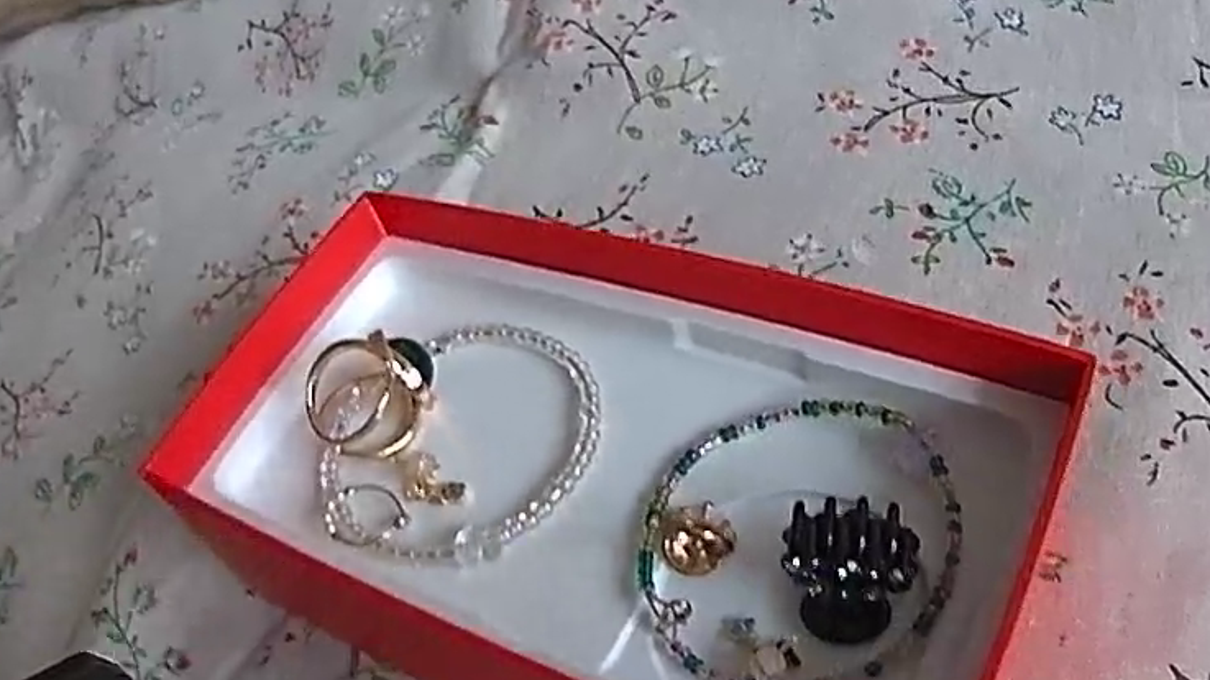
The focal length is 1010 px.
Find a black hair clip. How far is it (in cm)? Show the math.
Location: (852, 559)
Endpoints: (785, 571), (918, 571)
Size in the image = 918 − 785 = 133 px
Actual size ≈ 2.3 cm
Depth = focal length × actual size ÷ size in the image = 1010 × 2.3 ÷ 133 = 17.5 cm
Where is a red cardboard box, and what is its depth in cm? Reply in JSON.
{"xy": [240, 455], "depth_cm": 22.2}
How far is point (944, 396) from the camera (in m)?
0.19
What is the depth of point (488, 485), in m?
0.21
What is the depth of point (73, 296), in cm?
33.5
